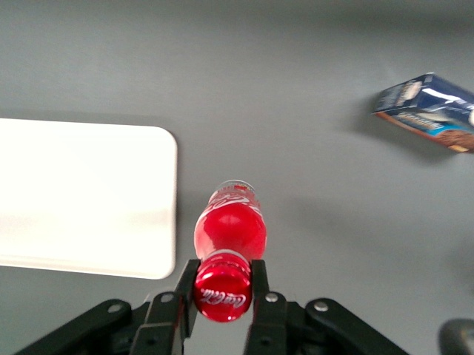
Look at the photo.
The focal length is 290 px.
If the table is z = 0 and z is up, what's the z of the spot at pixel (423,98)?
~5 inches

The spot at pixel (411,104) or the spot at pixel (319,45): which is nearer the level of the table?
the spot at pixel (319,45)

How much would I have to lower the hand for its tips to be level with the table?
~13 inches

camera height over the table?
~19 inches

